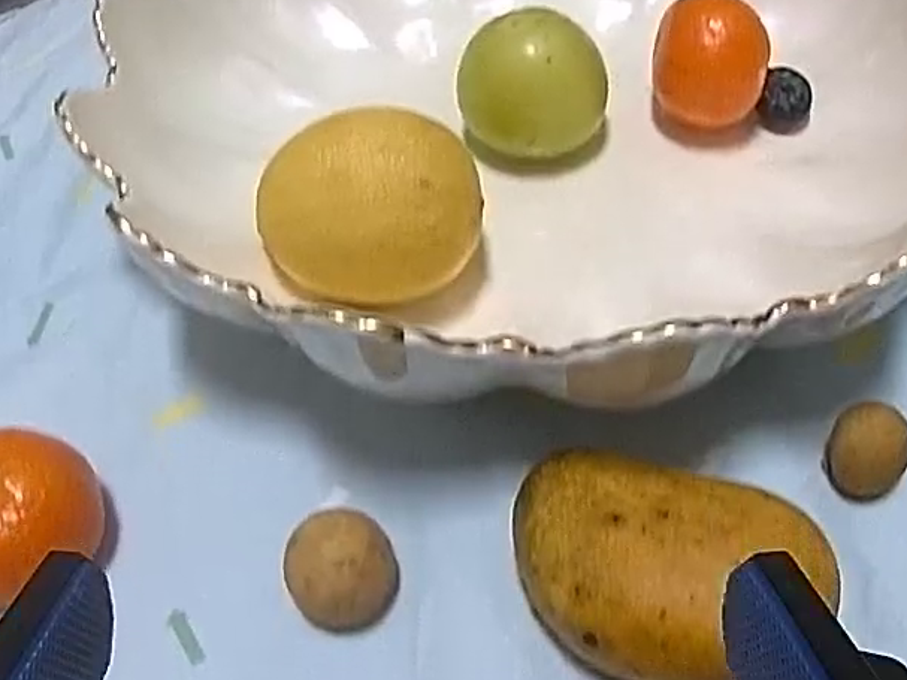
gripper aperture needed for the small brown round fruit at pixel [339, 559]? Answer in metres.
0.025 metres
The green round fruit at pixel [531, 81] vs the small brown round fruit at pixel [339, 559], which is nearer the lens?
the small brown round fruit
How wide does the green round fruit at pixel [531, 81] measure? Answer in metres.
0.047 metres
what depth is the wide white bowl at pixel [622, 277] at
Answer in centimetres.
25.7 centimetres
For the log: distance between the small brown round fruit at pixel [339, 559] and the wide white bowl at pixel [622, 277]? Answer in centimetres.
11.7 centimetres
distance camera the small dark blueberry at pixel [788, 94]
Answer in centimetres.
28.1 centimetres
